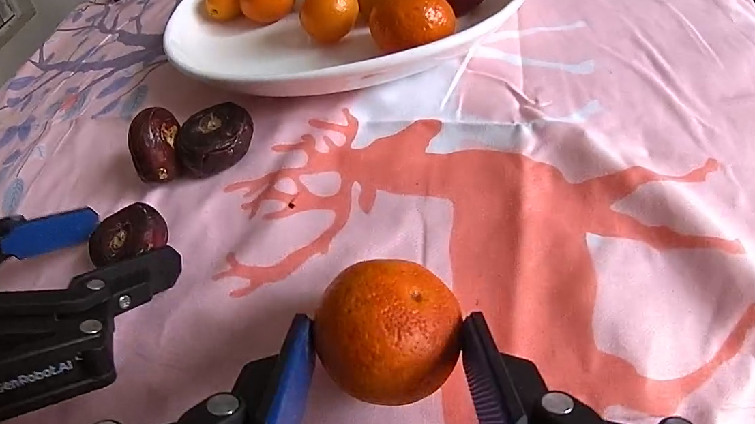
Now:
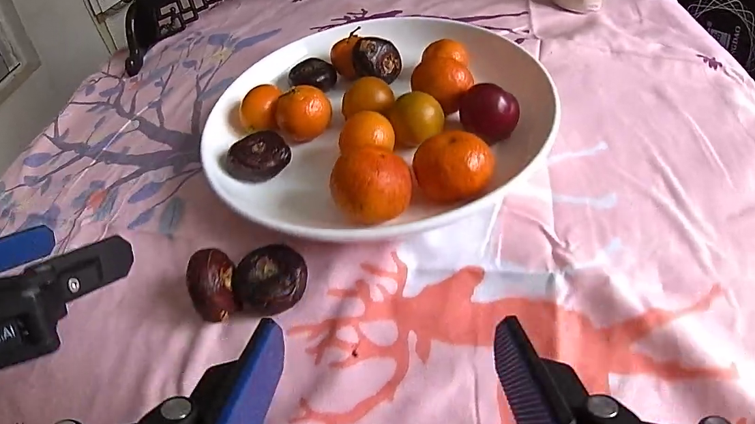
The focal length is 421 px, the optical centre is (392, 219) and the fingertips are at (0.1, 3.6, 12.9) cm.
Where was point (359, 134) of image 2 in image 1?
[320, 2]
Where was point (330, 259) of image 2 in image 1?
[279, 118]
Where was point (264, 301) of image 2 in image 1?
[203, 153]
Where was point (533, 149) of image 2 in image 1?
[499, 7]
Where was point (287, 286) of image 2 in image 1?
[228, 138]
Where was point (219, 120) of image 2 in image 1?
[186, 10]
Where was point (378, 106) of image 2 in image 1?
out of view
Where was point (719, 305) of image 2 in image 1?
[716, 178]
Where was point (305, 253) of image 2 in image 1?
[252, 111]
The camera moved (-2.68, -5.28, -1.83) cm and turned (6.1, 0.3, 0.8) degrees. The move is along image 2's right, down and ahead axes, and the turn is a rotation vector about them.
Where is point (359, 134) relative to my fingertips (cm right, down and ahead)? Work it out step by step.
Match in image 1: (320, 2)
Lens distortion: too large to triangulate
Depth by eye ≈ 25.1 cm
Right of the camera = (x − centre x) × depth ÷ focal length = (359 − 392) × 25.1 ÷ 421 = -2.0 cm
Down from the camera = (y − centre y) × depth ÷ focal length = (134 − 219) × 25.1 ÷ 421 = -5.1 cm
Offset = (right, down, depth) − fingertips = (-2.0, -5.1, 25.1) − (0.1, 3.6, 12.9) = (-2.1, -8.7, 12.2) cm
Between the fingers? no
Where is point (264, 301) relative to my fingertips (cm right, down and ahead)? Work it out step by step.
Match in image 1: (203, 153)
Lens distortion: too large to triangulate
Depth by eye ≈ 20.7 cm
Right of the camera ≈ -6.6 cm
Down from the camera ≈ 4.3 cm
Offset = (right, down, depth) − fingertips = (-6.6, 4.3, 20.7) − (0.1, 3.6, 12.9) = (-6.7, 0.7, 7.8) cm
Between the fingers? no
